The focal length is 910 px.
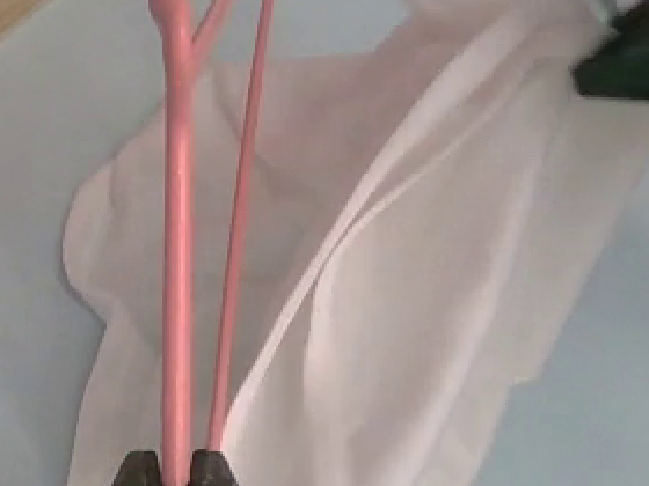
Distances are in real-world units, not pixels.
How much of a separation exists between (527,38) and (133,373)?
0.677ft

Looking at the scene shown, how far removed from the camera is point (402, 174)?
26.7cm

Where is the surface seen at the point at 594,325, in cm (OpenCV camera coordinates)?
(12.7, 4.1, 45.2)

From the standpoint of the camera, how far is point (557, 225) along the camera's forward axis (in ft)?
0.96

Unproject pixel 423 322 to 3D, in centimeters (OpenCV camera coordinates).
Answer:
(2.7, 2.3, 25.8)

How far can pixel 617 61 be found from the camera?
0.892 ft

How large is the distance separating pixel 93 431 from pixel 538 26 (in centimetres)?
22.6

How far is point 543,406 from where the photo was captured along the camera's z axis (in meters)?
0.42

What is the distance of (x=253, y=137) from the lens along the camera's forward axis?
0.43m

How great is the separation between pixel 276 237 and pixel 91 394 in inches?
4.18

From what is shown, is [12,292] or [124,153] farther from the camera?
[124,153]

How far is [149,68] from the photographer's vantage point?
1.491 feet

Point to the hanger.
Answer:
[174, 197]

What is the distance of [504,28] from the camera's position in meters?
0.28

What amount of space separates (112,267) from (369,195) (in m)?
0.18

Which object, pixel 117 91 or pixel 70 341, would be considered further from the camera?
pixel 117 91

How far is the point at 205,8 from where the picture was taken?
1.565 feet

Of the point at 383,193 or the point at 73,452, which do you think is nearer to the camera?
the point at 383,193
